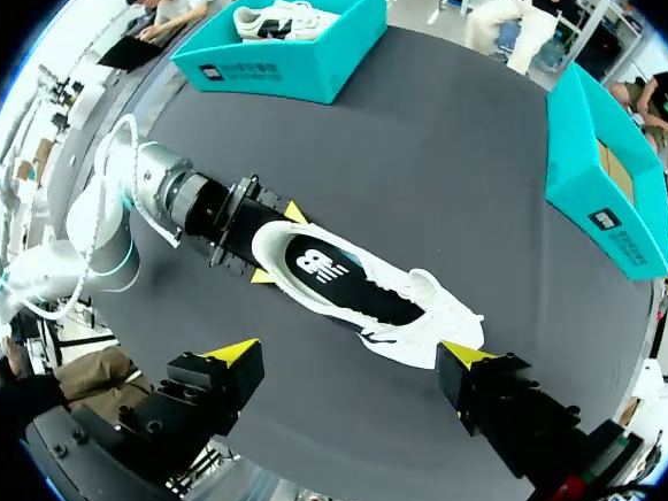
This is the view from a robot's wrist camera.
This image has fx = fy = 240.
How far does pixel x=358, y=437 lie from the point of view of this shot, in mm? About 288 millimetres from the camera.
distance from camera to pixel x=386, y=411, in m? It's 0.288 metres away.
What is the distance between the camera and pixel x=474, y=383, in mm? About 66 millimetres.
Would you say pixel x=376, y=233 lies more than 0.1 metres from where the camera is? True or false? True
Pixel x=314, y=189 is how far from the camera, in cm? 34.6 centimetres.
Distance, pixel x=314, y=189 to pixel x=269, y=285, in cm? Around 15.4 centimetres.
